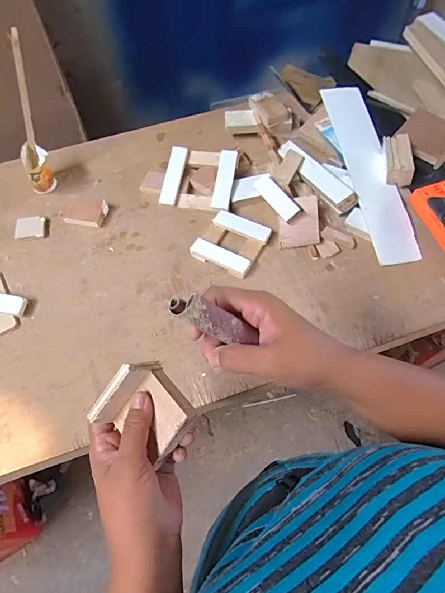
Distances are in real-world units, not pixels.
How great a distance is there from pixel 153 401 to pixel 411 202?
0.494m

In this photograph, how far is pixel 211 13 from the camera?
87.0 cm

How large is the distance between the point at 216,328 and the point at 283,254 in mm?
332

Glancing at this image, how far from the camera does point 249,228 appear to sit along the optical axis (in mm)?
586

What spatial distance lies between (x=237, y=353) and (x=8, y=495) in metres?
1.055

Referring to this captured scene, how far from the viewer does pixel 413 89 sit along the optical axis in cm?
66.2

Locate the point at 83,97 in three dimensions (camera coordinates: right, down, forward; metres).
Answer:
(-0.340, -0.485, 0.927)

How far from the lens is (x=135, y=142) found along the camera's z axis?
0.696 m

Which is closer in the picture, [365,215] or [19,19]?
[365,215]

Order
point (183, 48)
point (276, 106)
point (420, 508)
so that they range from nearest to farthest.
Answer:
point (420, 508)
point (276, 106)
point (183, 48)

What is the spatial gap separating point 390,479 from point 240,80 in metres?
1.053

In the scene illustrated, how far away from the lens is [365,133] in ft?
2.039

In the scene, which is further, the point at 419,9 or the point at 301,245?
the point at 419,9

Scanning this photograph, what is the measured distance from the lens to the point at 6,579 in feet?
3.409

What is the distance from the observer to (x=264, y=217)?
24.16 inches

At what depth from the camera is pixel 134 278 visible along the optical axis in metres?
0.566

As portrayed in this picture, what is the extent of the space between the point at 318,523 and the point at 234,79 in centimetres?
106.5

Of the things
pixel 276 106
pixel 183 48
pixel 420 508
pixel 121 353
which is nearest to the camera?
pixel 420 508

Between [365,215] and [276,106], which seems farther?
[276,106]

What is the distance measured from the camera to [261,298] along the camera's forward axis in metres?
0.294

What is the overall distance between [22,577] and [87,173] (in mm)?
1092

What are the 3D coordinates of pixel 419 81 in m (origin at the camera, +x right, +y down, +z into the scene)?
(0.343, -0.376, 0.664)

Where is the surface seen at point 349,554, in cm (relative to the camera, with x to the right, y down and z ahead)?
(7.6, 15.4, 22.7)
